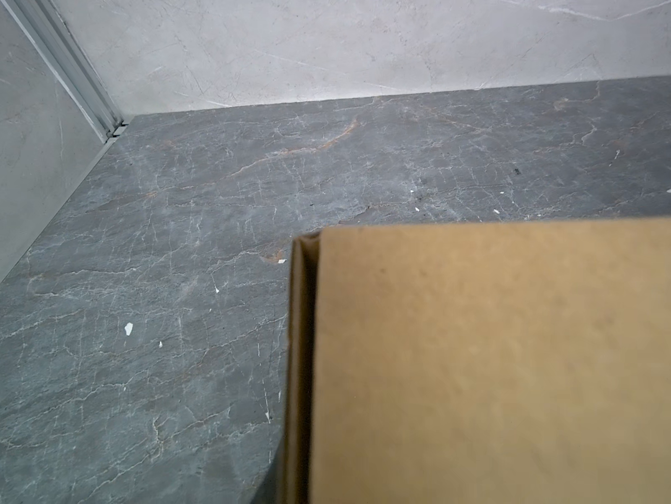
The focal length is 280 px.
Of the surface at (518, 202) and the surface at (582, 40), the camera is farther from the surface at (582, 40).
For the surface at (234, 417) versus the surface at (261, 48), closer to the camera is the surface at (234, 417).
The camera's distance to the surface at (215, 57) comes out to 38.5 centimeters.
